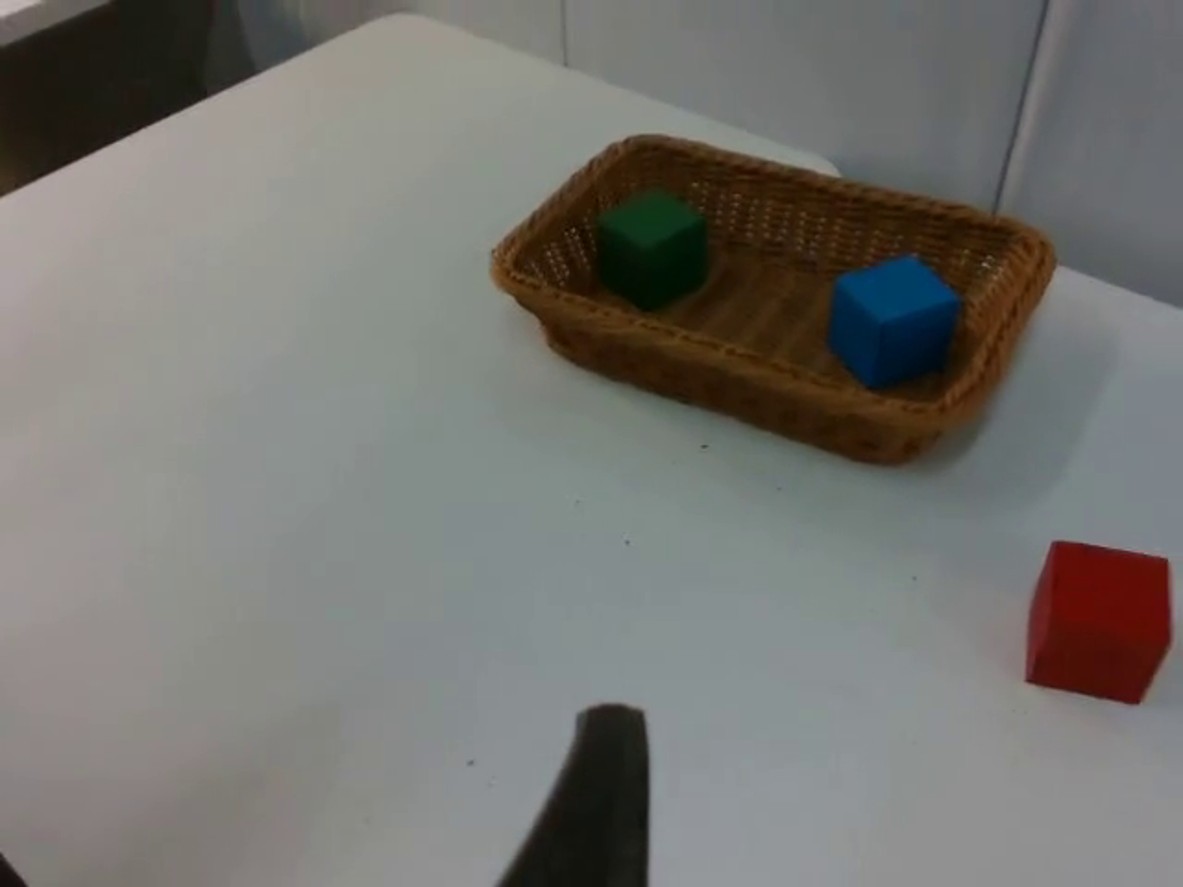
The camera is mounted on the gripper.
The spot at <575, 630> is 0.000 m above the work surface.
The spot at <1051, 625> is 0.045 m above the work surface.
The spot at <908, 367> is 0.023 m above the work surface.
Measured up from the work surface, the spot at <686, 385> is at 0.021 m.
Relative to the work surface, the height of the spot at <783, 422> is 0.015 m.
